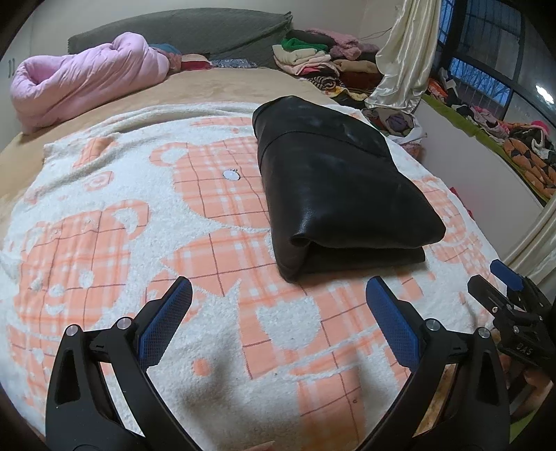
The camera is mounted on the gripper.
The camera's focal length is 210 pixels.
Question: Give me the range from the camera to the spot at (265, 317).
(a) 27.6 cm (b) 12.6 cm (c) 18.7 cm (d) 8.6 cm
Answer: c

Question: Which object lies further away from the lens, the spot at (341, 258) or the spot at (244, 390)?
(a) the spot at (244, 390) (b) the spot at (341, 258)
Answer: b

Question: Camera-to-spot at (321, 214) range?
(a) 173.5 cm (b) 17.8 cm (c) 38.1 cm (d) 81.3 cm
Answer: b

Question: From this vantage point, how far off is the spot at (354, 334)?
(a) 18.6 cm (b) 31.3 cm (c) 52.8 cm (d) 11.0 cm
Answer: a

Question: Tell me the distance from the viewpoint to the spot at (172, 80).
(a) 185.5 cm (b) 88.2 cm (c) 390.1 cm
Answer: b

